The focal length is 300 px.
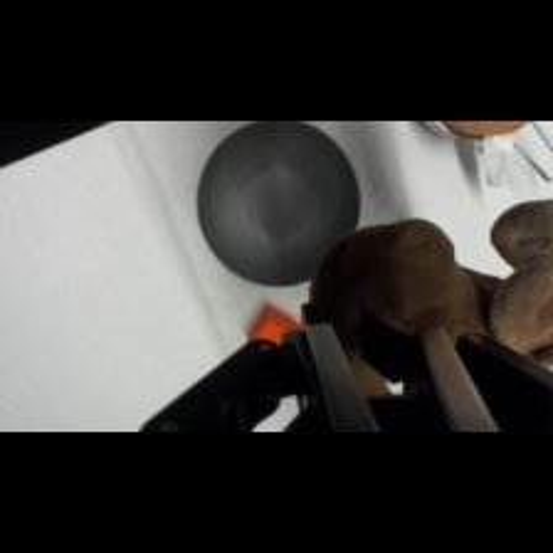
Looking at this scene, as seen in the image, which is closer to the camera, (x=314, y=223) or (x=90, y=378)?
(x=314, y=223)

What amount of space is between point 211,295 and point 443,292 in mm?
317

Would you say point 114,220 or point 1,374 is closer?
point 114,220

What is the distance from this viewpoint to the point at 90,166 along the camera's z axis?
14.17 inches

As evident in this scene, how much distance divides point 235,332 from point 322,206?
0.207 meters

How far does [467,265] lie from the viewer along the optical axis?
0.409 meters

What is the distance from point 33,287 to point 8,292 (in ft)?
0.108

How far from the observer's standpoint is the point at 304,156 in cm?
35.0

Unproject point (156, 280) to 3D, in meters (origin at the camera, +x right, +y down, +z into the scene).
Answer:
(-0.161, 0.000, 0.398)

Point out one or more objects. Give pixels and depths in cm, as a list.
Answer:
- grey bowl (277, 201): 37.4 cm
- deer (408, 277): 13.8 cm

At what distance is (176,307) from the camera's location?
0.408 metres

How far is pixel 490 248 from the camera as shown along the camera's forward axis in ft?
1.330

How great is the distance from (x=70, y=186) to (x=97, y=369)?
24.9 centimetres

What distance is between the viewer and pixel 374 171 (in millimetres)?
376

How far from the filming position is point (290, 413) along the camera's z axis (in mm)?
455

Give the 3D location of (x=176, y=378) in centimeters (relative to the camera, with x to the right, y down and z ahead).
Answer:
(-14.7, 14.4, 43.4)

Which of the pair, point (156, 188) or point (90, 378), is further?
point (90, 378)

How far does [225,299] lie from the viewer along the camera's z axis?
0.409 metres
